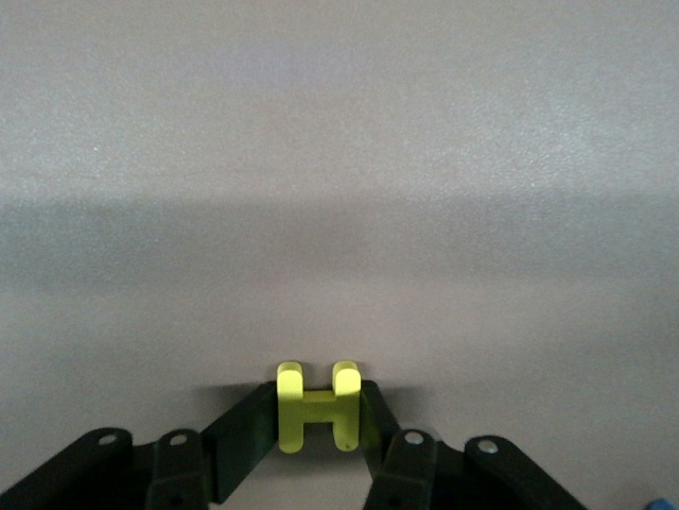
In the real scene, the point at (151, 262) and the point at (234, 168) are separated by 4.4 cm, point to point.
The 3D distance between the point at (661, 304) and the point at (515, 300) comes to 5.7 cm.
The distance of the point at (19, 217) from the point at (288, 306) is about 9.5 cm.
